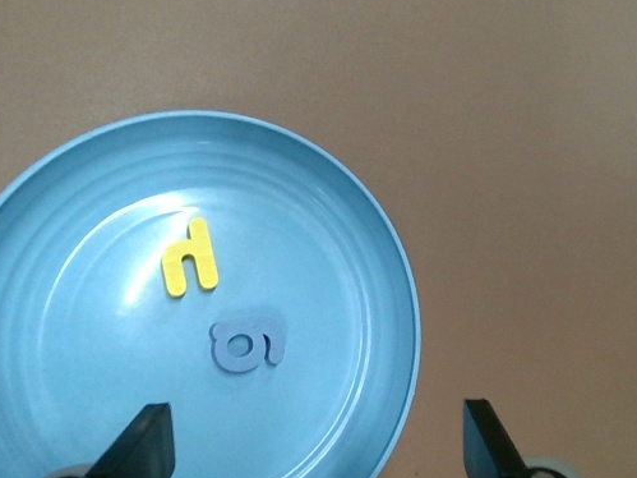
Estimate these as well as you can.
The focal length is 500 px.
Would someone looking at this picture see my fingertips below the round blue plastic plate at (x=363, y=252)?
yes
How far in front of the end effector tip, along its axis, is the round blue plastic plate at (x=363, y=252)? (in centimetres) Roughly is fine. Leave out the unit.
10
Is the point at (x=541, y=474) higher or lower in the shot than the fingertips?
lower
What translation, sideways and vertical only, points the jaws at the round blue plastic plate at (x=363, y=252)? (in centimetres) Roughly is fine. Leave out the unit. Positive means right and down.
(+2, -4)
